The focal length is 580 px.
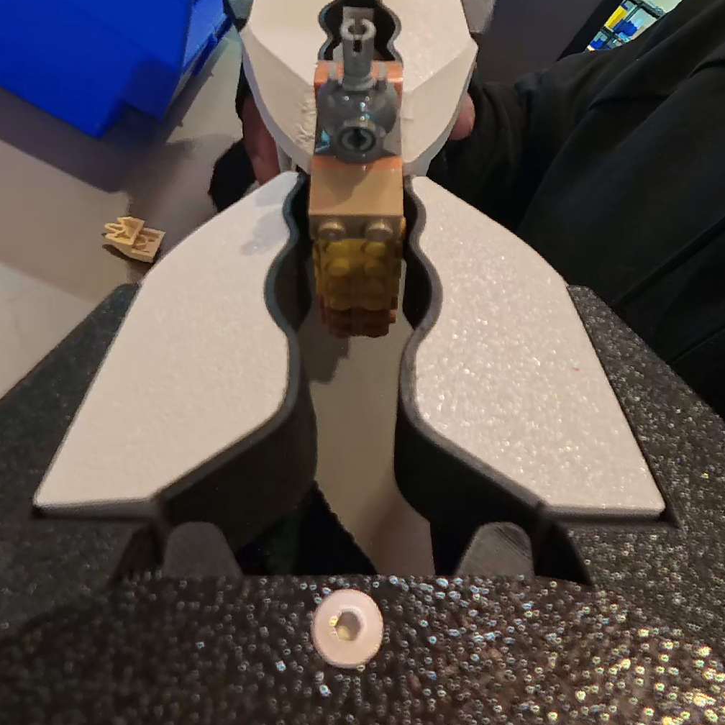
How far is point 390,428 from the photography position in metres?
0.244

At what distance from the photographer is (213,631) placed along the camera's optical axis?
2.16 inches

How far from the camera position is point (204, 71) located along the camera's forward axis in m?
0.323

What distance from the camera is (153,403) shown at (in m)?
0.076

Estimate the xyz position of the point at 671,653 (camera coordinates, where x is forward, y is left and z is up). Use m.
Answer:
(0.055, -0.025, -0.022)

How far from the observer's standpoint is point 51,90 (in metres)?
0.214

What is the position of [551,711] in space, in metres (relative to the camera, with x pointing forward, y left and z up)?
(0.052, -0.014, -0.025)

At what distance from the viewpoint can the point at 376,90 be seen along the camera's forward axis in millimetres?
90

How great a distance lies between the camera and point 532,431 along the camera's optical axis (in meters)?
0.074

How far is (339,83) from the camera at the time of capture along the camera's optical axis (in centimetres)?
9.1

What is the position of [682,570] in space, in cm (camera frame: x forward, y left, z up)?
(6.3, -3.1, -1.9)

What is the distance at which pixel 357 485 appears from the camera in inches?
8.51
